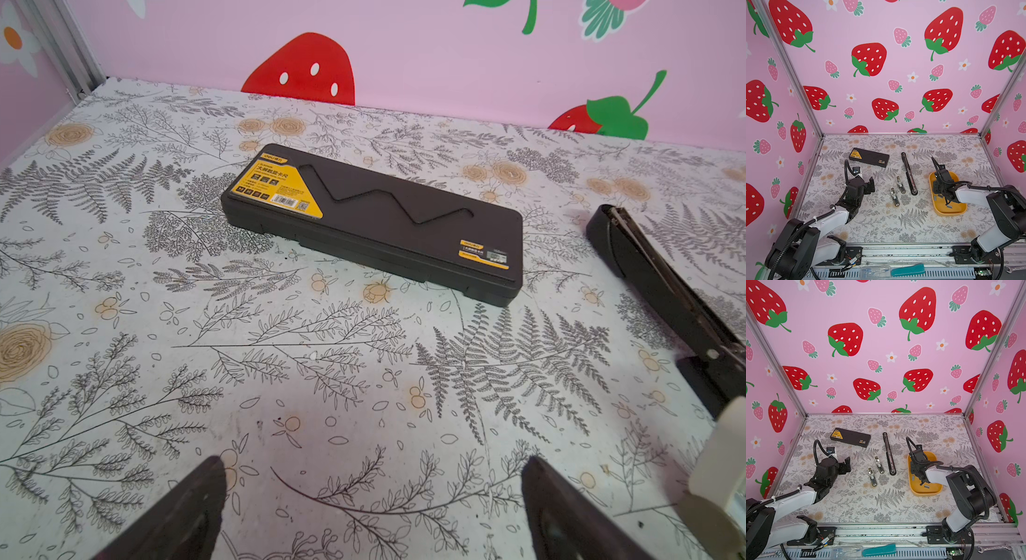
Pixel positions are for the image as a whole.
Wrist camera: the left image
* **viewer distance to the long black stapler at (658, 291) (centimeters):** 25
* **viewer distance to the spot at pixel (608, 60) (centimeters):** 41
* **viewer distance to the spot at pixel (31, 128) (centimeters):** 37
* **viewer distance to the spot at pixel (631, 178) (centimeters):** 38
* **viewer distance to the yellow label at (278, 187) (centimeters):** 27
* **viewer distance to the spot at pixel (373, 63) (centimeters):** 42
